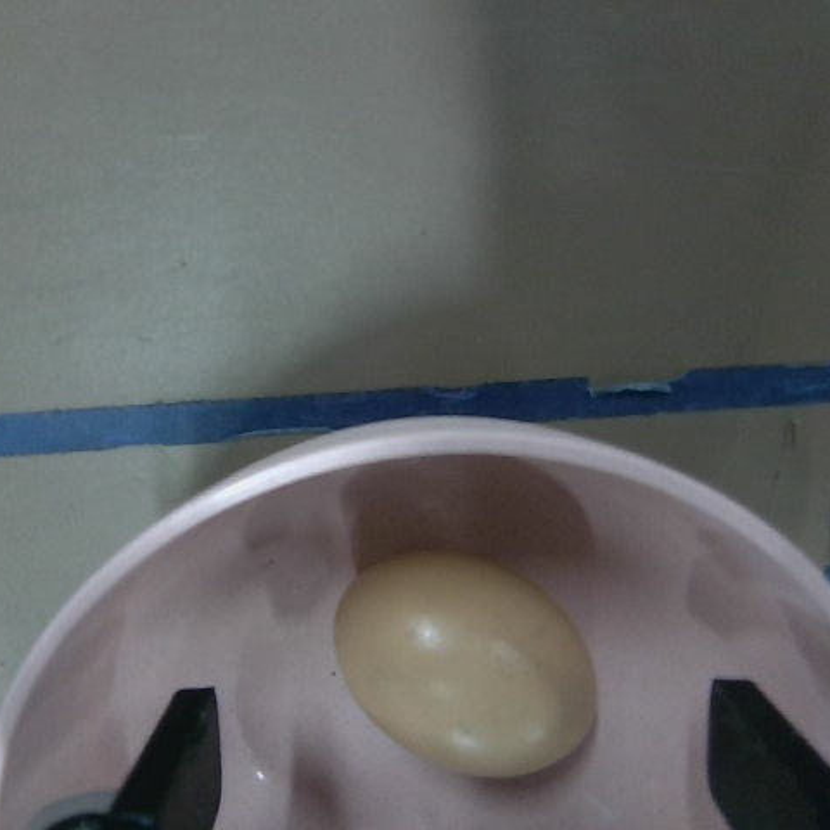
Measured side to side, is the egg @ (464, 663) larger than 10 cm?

no

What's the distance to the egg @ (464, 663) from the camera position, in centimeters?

15.8 cm

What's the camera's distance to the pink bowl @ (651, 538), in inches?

6.7 in

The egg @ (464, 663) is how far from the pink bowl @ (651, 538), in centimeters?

4.8 cm

